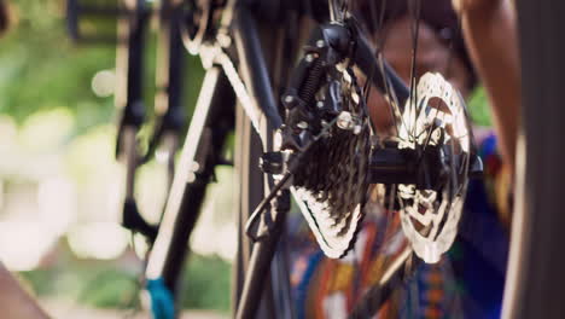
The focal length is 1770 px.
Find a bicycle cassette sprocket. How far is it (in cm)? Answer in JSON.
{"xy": [335, 162], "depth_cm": 143.3}
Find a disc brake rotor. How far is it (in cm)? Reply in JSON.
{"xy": [452, 169], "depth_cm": 135.3}
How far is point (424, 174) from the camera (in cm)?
137.9
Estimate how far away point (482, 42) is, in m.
1.789
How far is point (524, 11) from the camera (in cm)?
113.5
